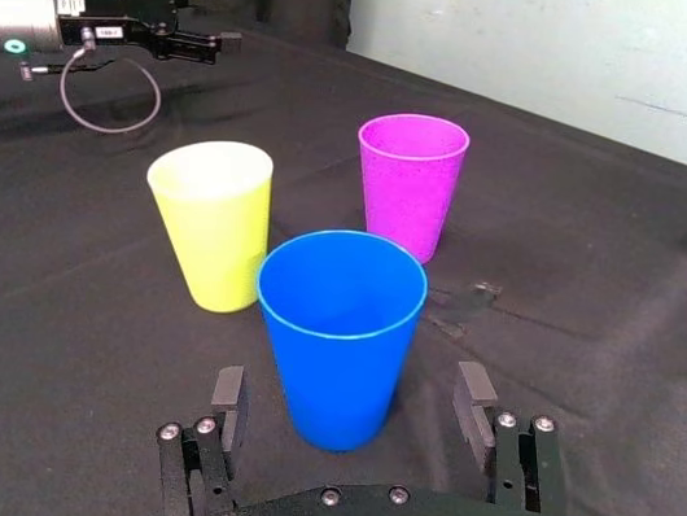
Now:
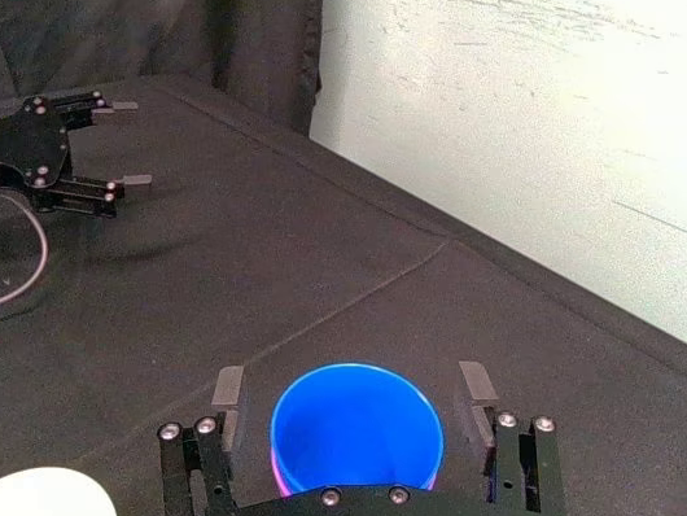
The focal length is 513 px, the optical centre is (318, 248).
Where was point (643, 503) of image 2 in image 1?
[618, 233]
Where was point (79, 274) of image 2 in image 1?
[177, 128]
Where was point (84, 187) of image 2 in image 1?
[193, 37]
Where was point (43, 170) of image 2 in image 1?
[163, 24]
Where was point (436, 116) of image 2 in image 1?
[457, 42]
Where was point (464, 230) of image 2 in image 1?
[483, 100]
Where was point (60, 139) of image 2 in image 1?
[171, 6]
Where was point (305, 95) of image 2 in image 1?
[340, 29]
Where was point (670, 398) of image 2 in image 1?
[646, 186]
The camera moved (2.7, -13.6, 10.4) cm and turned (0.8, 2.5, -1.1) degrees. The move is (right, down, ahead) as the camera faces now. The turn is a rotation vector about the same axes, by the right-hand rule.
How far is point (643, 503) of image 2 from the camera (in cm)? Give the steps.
In image 1: (618, 233)
Lens distortion: small
Without the rotation = (618, 233) rotated by (-0.8, -2.5, 1.1) degrees = (589, 246)
Parallax in y = 246 − 503 = -257 px
Pixels from centre = 246 − 248 = -2 px
Depth = (focal length × move down − pixels from centre × move ahead) ÷ parallax = (513 × (-13.6) − (-2) × 10.4) ÷ (-257) = (-6976.8 − (-20.8)) ÷ (-257) = -6956 ÷ (-257) = 27.1 cm
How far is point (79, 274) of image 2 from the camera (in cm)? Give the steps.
In image 1: (177, 128)
Lens distortion: small
Without the rotation = (177, 128) rotated by (-0.8, -2.5, 1.1) degrees = (155, 131)
Parallax in y = 131 − 274 = -143 px
Pixels from centre = 131 − 248 = -117 px
Depth = (focal length × move down − pixels from centre × move ahead) ÷ parallax = (513 × (-13.6) − (-117) × 10.4) ÷ (-143) = (-6976.8 − (-1216.8)) ÷ (-143) = -5760 ÷ (-143) = 40.3 cm
